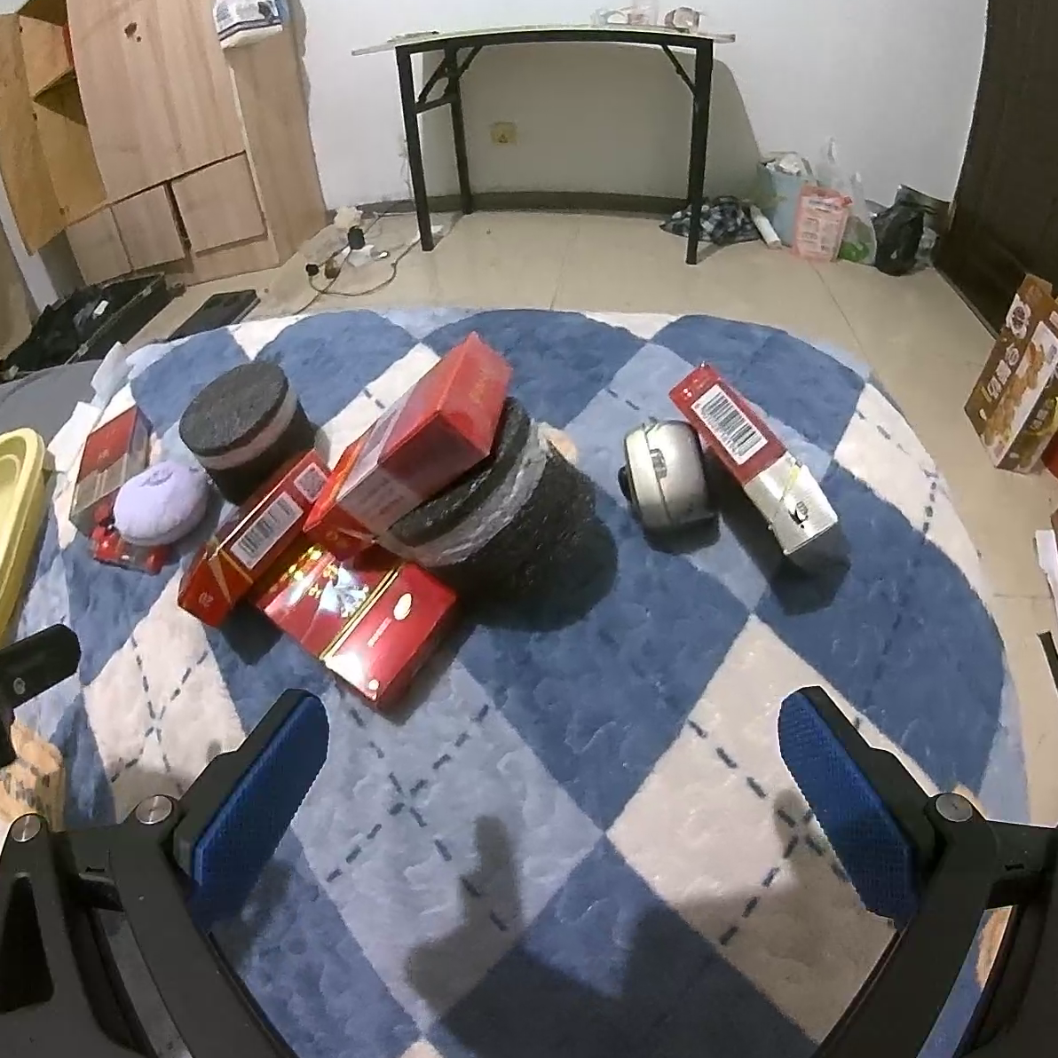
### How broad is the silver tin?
About 36 millimetres

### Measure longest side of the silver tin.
About 51 millimetres

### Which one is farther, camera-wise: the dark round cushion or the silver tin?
The silver tin

